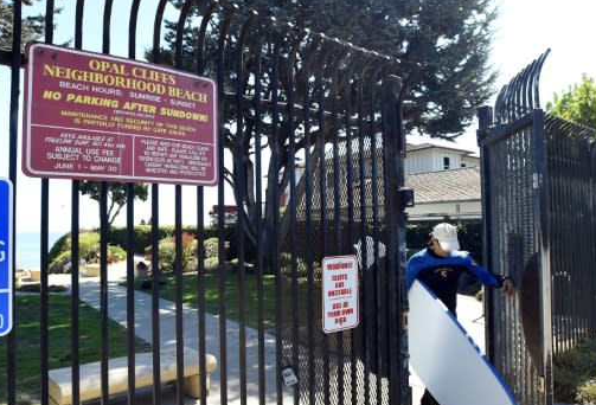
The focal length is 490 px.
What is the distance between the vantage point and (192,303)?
12.3 metres

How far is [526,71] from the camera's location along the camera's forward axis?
427 cm

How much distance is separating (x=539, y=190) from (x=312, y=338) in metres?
2.09

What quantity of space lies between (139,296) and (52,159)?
1176 centimetres

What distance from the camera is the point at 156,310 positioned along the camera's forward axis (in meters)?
2.49

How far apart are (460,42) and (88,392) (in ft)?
41.0

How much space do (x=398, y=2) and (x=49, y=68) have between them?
11778 millimetres

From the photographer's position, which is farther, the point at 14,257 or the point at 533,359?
the point at 533,359

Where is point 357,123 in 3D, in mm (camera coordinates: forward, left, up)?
(3518, -428, 569)

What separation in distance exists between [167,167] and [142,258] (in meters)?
24.6

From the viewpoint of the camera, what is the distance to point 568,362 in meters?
5.36

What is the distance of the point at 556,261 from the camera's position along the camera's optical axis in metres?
5.91

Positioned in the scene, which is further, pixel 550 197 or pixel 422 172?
pixel 422 172

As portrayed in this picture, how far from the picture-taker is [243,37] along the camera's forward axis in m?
2.82

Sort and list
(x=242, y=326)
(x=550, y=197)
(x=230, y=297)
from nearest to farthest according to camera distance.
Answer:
(x=242, y=326) < (x=550, y=197) < (x=230, y=297)

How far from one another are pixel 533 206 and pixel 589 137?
11.9 ft

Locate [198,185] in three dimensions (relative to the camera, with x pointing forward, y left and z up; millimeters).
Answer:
(2594, 527, 91)

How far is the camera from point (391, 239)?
3.57m

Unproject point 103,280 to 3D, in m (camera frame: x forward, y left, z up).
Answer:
(2.27, 0.90, -0.36)

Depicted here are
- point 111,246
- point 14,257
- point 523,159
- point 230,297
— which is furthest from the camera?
point 111,246

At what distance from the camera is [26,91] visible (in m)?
2.13

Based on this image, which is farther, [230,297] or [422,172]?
[422,172]

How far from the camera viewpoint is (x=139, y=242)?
28940 millimetres
